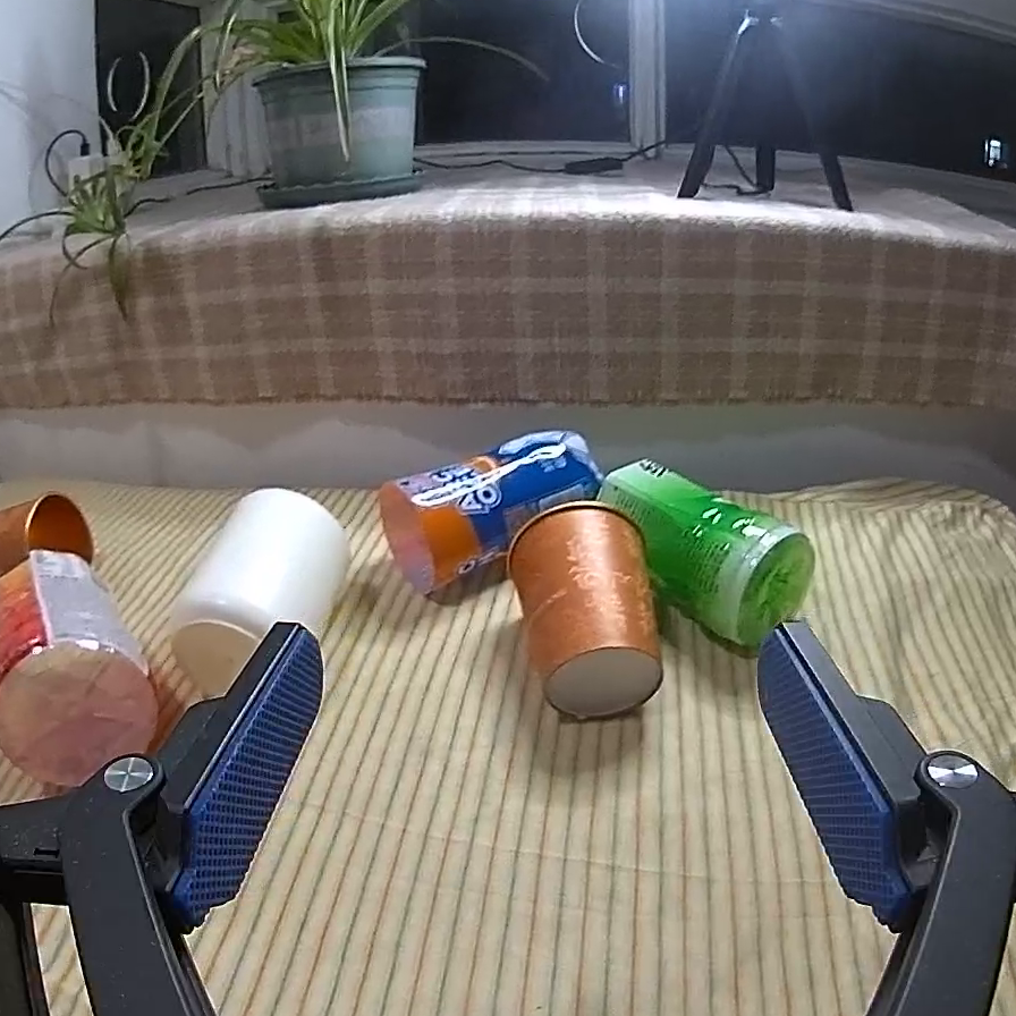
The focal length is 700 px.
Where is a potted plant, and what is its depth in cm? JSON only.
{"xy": [340, 112], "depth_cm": 42.6}
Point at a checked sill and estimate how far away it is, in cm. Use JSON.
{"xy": [499, 304], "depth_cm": 44.6}
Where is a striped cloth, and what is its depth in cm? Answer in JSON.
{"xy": [555, 919], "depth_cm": 20.9}
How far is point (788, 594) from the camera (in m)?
0.332
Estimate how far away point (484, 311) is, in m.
0.448
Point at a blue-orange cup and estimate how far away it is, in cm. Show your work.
Location: (488, 510)
Endpoints: (391, 551), (590, 451)
Apparent span = sqrt((590 - 391)^2 + (551 - 451)^2) = 223 px
Physical span: about 12.9 cm
Distance from the camera = focal length * physical span / apparent span = 700 * 12.9 / 223 = 40.5 cm
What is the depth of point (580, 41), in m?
1.039
